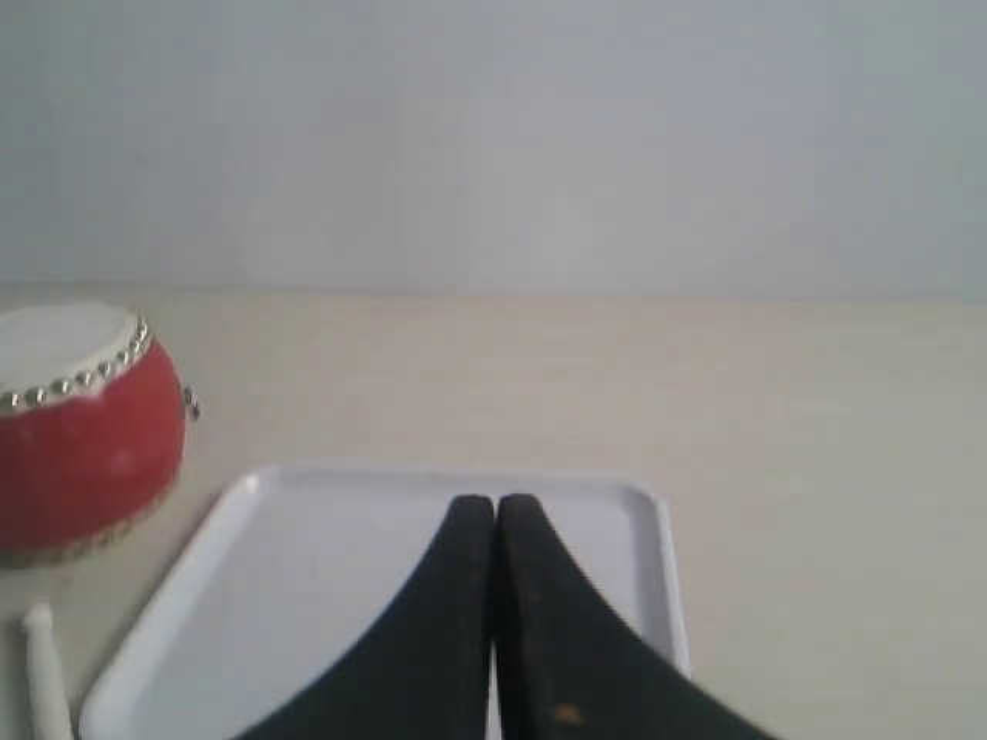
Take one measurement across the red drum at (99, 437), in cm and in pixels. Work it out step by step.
Physical span ~ 14.5 cm
Endpoints: (99, 301), (99, 543)
Span in pixels = 543 - 301 = 242 px
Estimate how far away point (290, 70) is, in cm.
62.0
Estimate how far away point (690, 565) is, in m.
0.41
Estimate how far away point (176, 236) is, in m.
0.70
